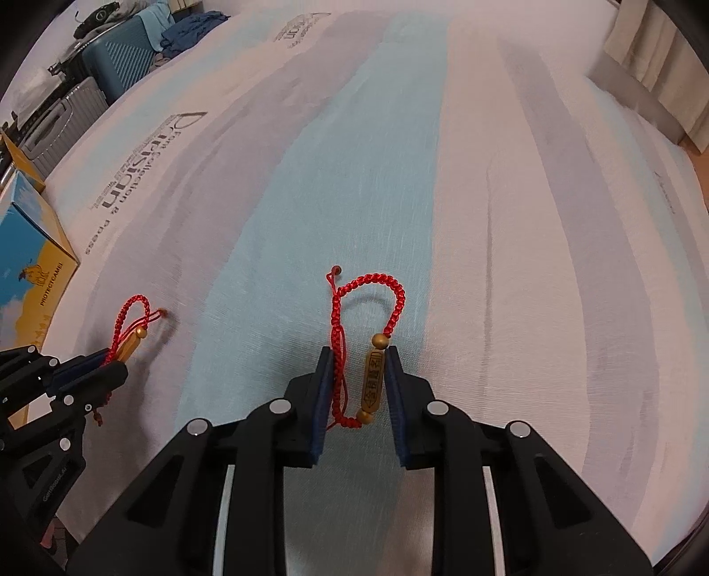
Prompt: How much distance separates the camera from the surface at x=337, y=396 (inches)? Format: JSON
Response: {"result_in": 4.7}

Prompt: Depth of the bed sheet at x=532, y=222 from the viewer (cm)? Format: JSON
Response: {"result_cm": 22.1}

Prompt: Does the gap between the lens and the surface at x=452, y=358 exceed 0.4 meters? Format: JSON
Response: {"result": false}

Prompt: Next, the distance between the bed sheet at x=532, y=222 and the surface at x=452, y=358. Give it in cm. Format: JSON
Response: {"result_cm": 16.4}

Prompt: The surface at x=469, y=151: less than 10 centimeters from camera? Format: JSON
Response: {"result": false}

